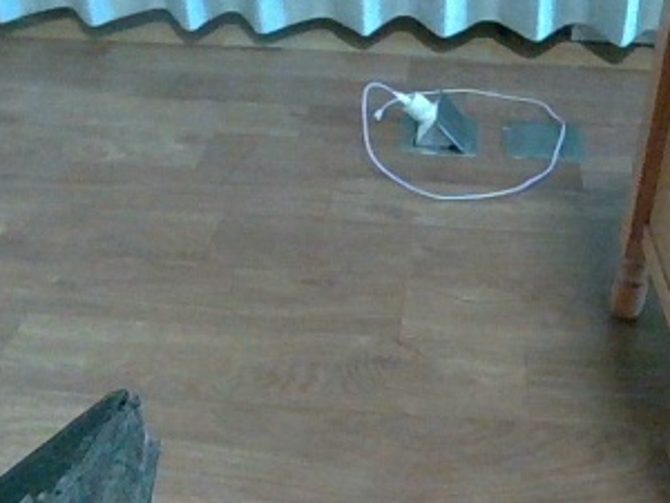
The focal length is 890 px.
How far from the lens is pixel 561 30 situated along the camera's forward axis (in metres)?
1.656

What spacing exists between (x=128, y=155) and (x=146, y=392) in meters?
0.500

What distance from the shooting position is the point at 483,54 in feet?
5.306

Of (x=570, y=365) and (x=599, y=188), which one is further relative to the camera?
(x=599, y=188)

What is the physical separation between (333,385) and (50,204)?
51.0 centimetres

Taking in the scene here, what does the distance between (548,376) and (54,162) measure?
771mm

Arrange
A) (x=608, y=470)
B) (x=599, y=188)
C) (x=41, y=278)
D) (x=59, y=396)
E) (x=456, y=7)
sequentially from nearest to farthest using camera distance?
(x=608, y=470), (x=59, y=396), (x=41, y=278), (x=599, y=188), (x=456, y=7)

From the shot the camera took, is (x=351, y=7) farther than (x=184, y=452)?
Yes

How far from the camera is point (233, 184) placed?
4.058 ft

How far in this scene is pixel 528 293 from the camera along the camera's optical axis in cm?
102.1

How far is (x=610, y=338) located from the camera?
0.947 m

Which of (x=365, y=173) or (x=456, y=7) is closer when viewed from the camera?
(x=365, y=173)

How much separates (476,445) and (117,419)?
77.0cm

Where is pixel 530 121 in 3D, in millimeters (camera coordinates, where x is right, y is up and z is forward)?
(310, 205, 1391)

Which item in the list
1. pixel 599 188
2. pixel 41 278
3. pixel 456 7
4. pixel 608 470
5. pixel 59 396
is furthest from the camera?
pixel 456 7

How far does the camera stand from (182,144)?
52.70 inches

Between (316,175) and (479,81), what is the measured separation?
425 mm

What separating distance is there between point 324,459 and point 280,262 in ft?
1.048

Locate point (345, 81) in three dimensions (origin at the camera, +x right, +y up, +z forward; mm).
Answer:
(19, 289, 1522)

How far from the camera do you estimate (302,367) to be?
0.928 metres

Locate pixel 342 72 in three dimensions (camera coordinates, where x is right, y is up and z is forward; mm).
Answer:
(16, 309, 1549)

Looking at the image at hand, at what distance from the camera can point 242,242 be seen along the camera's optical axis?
1121 millimetres

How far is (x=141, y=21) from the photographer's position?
1738 mm
